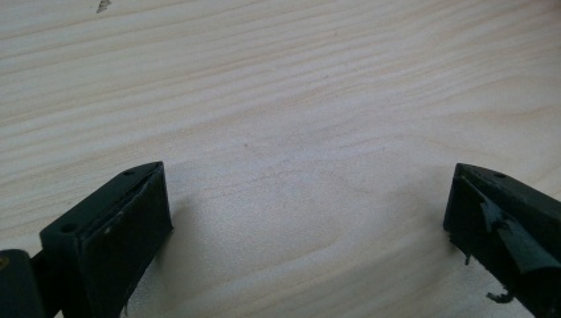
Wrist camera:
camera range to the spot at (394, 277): 9 centimeters.
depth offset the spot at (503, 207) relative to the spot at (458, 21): -8 centimeters.
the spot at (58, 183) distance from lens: 11 centimeters.
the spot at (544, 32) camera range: 14 centimeters.
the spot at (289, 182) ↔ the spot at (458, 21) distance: 12 centimeters.
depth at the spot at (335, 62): 13 centimeters.
